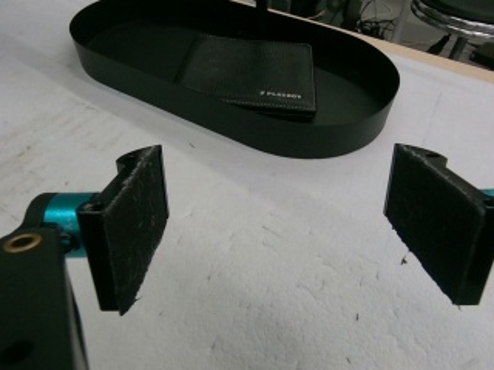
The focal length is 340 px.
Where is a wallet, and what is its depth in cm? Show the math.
Position in the image: (250, 71)
Edges: (182, 65), (314, 80)
Apparent span = sqrt((314 - 182)^2 + (80 - 65)^2) = 133 px
Real span: about 10.9 cm
Distance = focal length * real span / apparent span = 340 * 10.9 / 133 = 27.9 cm
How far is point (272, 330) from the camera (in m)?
0.153
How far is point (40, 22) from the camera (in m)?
0.363
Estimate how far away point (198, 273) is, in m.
0.171
